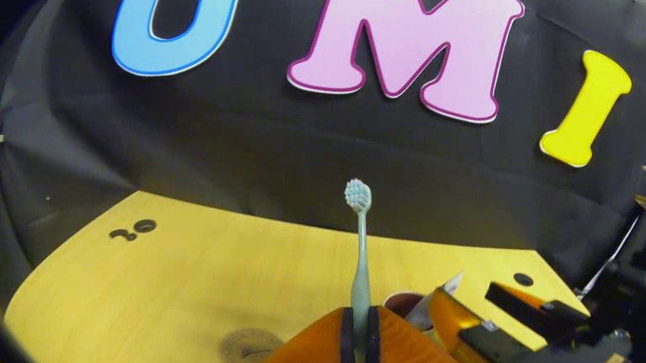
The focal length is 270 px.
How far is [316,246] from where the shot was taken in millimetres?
504

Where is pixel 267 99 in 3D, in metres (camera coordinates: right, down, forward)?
(-0.095, -0.153, 0.424)

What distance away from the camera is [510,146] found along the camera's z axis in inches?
16.55

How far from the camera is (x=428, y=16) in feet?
1.067

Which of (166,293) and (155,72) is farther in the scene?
(155,72)

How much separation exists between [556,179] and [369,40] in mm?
506

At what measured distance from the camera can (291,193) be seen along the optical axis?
1.727 feet

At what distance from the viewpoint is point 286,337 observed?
292 mm

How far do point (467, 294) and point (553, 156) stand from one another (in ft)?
1.211

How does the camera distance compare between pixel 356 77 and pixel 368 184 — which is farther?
pixel 368 184

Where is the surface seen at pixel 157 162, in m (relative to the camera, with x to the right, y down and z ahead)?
(-0.357, -0.050, 0.498)

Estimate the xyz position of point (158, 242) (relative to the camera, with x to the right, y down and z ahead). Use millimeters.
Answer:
(-320, 124, 438)

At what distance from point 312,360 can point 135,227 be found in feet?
1.785

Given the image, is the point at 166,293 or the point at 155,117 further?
the point at 155,117

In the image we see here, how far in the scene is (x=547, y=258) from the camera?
53.1 cm

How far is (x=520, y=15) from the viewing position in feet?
0.949

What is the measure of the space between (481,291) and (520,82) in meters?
0.442

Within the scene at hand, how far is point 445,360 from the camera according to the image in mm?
73

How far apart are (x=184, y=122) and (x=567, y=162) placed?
0.784 meters

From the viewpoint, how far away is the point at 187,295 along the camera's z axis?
33.4 centimetres

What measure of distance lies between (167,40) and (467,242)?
2.525ft
